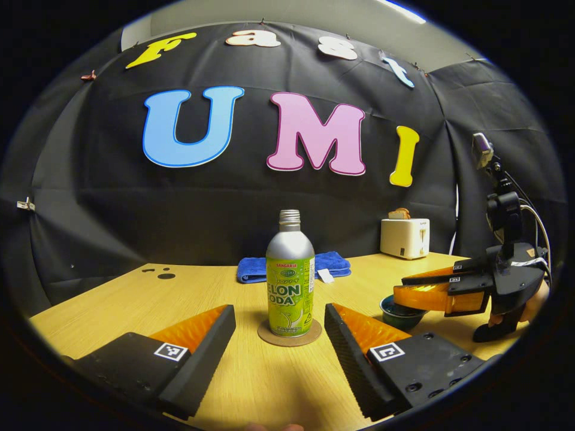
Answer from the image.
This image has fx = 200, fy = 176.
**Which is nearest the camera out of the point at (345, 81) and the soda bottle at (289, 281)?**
soda bottle at (289, 281)

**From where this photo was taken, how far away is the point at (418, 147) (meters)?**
0.669

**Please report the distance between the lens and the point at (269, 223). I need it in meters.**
0.582

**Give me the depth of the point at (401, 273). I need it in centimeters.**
47.4

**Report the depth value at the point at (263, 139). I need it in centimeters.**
54.5

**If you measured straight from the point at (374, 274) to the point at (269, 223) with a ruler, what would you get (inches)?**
14.4

